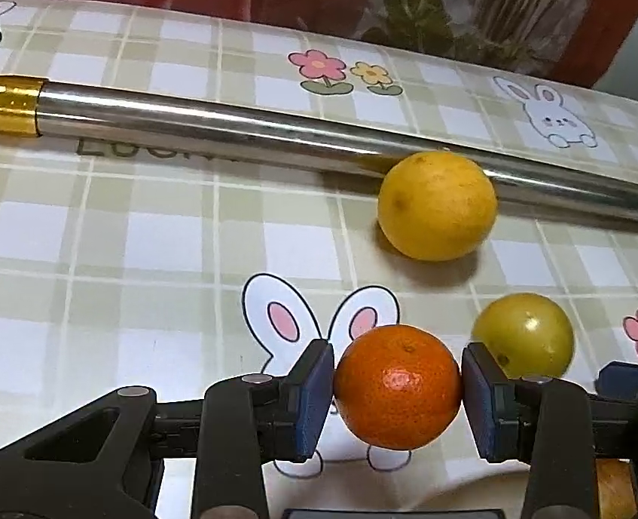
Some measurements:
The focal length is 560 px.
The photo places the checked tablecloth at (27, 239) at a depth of 22 cm.
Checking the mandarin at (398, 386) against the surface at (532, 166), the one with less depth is the mandarin at (398, 386).
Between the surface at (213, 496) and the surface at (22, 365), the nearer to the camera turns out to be the surface at (213, 496).
